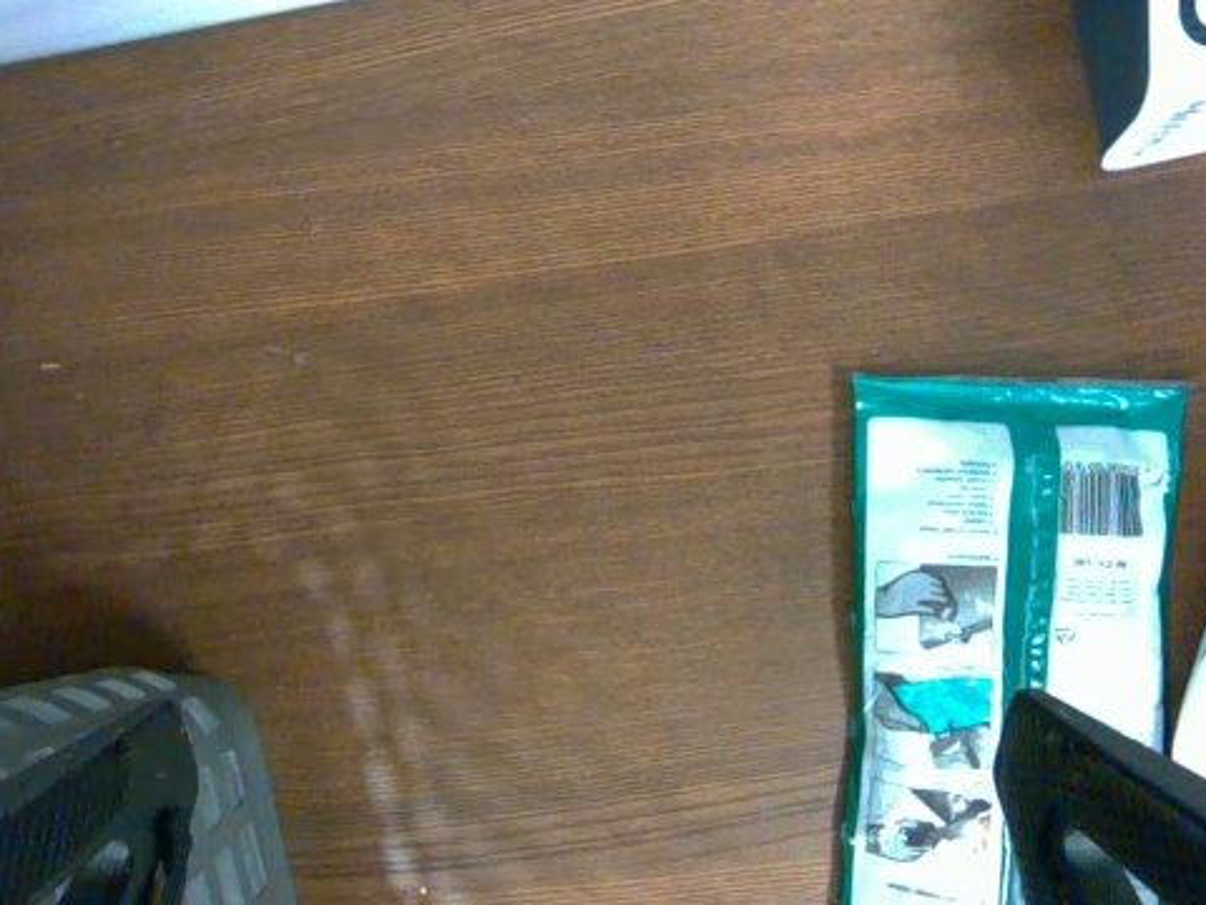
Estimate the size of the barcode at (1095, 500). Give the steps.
Physical span ≈ 3.4 cm
Edge pixels: (1061, 500), (1139, 500)
Apparent span = 1139 - 1061 = 78 px
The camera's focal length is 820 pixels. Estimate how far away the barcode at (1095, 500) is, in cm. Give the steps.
Distance = focal length × physical span / apparent span = 820 × 3.4 / 78 = 35.7 cm
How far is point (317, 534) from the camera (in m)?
0.385
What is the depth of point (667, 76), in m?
0.381
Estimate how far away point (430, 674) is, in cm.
37.9
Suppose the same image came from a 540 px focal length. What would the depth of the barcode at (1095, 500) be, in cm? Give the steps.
Distance = focal length × physical span / apparent span = 540 × 3.4 / 78 = 23.5 cm
